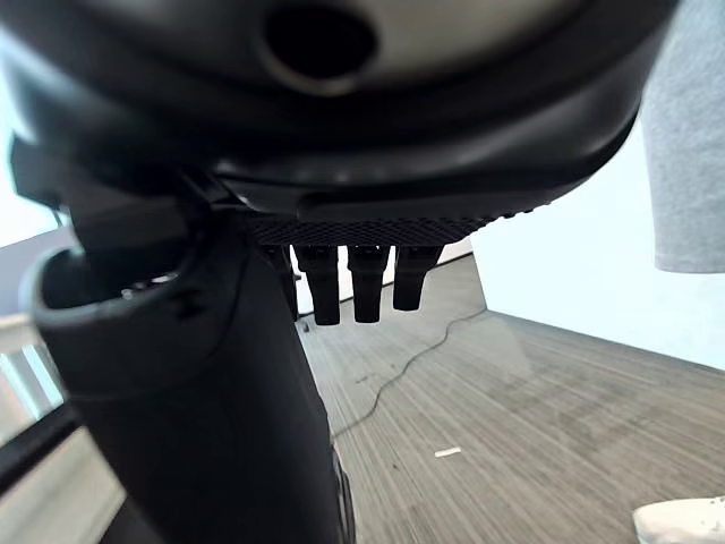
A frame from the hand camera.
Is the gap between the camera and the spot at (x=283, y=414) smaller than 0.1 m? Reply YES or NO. YES.
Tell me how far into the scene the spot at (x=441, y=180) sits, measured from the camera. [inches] 2.2 in.
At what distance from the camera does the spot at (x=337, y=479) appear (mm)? 86 mm.
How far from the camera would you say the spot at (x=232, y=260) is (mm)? 58 mm.
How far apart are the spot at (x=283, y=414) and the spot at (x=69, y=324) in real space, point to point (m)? 0.036 m.
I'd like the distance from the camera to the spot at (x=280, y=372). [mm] 64 mm.
